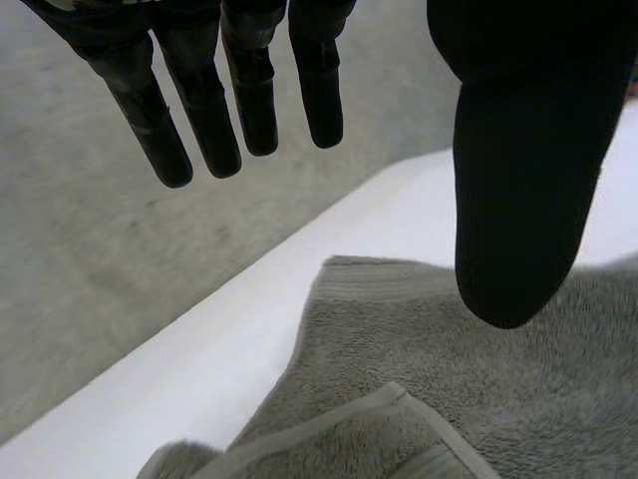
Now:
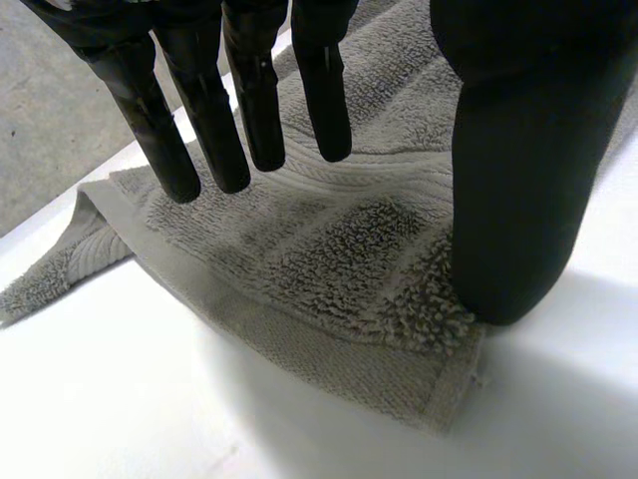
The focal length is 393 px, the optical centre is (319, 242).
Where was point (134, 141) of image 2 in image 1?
[70, 397]
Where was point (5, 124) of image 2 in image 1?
out of view
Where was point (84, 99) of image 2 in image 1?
[13, 352]
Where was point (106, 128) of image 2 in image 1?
[35, 384]
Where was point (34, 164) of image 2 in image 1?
out of view
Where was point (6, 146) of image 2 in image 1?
out of view
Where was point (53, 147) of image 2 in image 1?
out of view
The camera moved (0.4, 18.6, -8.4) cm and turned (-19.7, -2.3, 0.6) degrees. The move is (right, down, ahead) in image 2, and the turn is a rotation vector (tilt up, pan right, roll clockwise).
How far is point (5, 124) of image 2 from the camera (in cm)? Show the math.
In image 1: out of view, so can't triangulate
Estimated depth ≈ 54.3 cm
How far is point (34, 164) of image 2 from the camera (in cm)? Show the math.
In image 1: out of view, so can't triangulate
Estimated depth ≈ 57.2 cm
